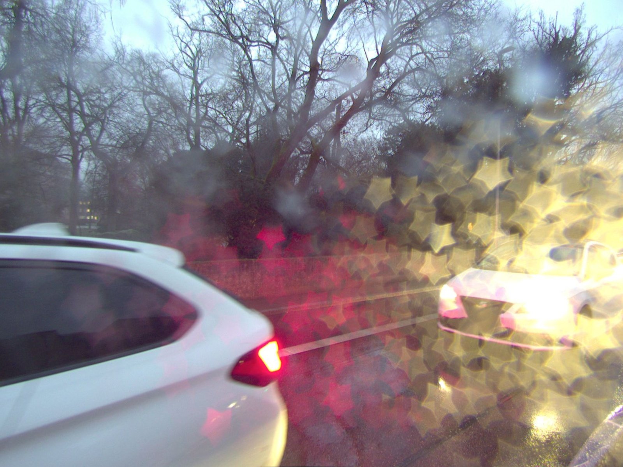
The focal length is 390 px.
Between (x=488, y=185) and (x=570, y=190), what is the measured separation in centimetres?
1129

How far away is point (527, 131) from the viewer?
58.9 ft

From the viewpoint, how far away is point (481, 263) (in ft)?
20.2

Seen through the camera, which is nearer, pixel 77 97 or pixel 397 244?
pixel 77 97

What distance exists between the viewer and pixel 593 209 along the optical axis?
26.1m

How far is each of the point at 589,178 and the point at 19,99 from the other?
120 ft

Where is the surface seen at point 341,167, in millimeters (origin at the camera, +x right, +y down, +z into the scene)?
(1851, -3814, 23389)

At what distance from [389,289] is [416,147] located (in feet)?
26.0

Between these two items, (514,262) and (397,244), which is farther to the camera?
(397,244)

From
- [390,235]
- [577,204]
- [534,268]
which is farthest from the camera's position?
[577,204]

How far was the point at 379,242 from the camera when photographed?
40.6ft

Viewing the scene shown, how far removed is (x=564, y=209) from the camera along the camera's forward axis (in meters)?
24.8

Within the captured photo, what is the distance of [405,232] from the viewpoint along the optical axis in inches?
545

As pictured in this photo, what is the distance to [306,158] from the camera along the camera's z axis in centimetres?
1240

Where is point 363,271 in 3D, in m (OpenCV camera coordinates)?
(1.36, 0.95, 10.01)

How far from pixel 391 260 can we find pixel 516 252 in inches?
162

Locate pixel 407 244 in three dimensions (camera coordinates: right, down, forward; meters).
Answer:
(3.57, 0.39, 14.43)

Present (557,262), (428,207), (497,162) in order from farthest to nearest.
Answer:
(497,162) > (428,207) > (557,262)

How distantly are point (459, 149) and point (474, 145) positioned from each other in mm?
2955

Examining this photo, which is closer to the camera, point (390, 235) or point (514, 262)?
point (514, 262)

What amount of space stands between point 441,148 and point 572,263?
1045cm

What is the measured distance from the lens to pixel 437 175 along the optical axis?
563 inches

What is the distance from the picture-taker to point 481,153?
17.3 metres
